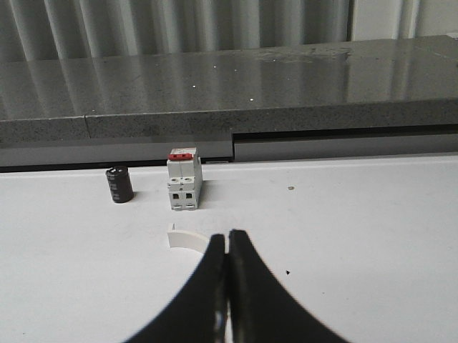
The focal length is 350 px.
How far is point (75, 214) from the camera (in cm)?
48.6
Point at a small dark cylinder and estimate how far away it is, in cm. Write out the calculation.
Pixel: (118, 178)
Edge pixels: (115, 167), (123, 202)
Size in pixels = sqrt((123 - 115)^2 + (202 - 167)^2) = 36 px
Physical size: about 5.2 cm
Depth = focal length * physical size / size in pixels = 350 * 5.2 / 36 = 50.6 cm
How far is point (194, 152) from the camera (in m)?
0.48
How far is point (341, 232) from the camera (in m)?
0.41
